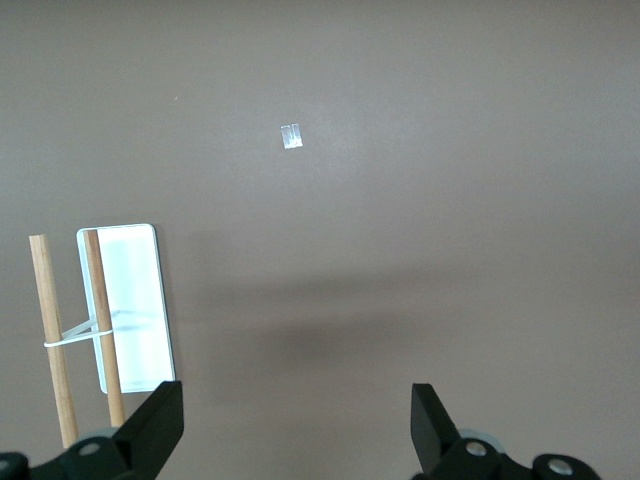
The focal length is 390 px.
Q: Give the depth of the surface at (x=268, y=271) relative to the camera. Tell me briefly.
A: Depth: 545 mm.
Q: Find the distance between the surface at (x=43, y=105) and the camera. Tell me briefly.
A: It's 517 mm away.
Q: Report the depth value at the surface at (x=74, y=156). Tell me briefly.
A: Close to 525 mm.
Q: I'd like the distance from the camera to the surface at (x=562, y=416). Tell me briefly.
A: I'd estimate 570 mm.
